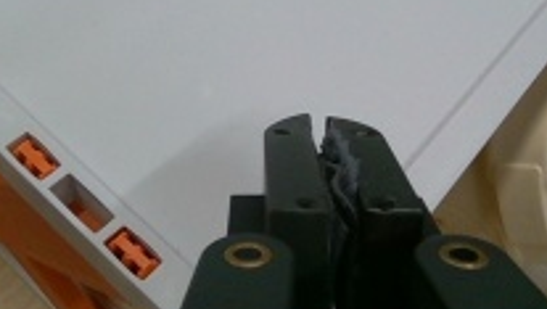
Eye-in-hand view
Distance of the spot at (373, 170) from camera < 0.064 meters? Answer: No.
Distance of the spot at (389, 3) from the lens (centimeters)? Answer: It's roughly 14.5 centimeters from the lens.
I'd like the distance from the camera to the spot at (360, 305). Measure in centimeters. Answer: The spot at (360, 305) sits about 8.1 centimeters away.
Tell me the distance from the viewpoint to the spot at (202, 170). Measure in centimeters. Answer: I'd estimate 11.3 centimeters.
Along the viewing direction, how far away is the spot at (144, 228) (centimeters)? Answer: That's 10.2 centimeters.
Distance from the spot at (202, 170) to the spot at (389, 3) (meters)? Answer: My estimate is 0.068 meters.
